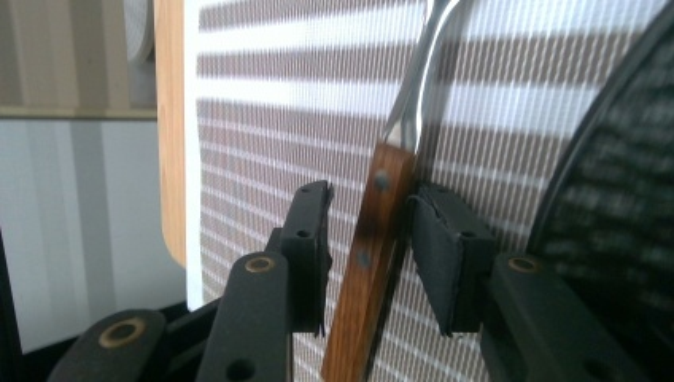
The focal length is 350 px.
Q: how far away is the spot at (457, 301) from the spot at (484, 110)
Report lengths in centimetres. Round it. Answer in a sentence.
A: The vector from the spot at (484, 110) to the spot at (457, 301) has a length of 5 centimeters.
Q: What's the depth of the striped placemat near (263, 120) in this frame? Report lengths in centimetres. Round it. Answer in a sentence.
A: The striped placemat near (263, 120) lies at roughly 16 centimeters from the camera.
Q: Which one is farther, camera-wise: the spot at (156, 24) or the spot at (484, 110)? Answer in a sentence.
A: Between the spot at (156, 24) and the spot at (484, 110), the more distant from the lens is the spot at (156, 24).
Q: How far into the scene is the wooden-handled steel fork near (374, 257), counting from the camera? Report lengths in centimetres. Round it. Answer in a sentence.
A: The wooden-handled steel fork near (374, 257) is at a depth of 10 centimeters.
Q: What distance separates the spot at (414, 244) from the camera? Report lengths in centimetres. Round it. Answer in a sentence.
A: Relative to the camera, the spot at (414, 244) sits at a depth of 9 centimeters.
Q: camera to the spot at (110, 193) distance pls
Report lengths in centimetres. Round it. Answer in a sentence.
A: The distance from the camera to the spot at (110, 193) is 106 centimeters.
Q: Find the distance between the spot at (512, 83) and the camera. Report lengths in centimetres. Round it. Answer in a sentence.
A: The camera sees the spot at (512, 83) at a depth of 9 centimeters.
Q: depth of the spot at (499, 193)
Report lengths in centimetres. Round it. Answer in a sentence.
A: The distance between the lens and the spot at (499, 193) is 9 centimeters.
